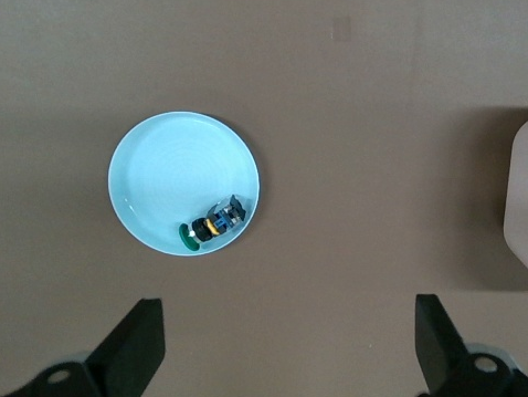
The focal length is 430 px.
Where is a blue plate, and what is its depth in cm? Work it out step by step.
Location: (181, 160)
Edge pixels: (108, 183), (259, 183)
Span in the image = 259 - 108 = 151 px
Actual span ~ 18.5 cm
Depth = focal length * actual span / span in the image = 430 * 18.5 / 151 = 52.7 cm
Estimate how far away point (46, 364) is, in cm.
57.8
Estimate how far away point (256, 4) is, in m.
0.511
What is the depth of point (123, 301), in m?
0.568
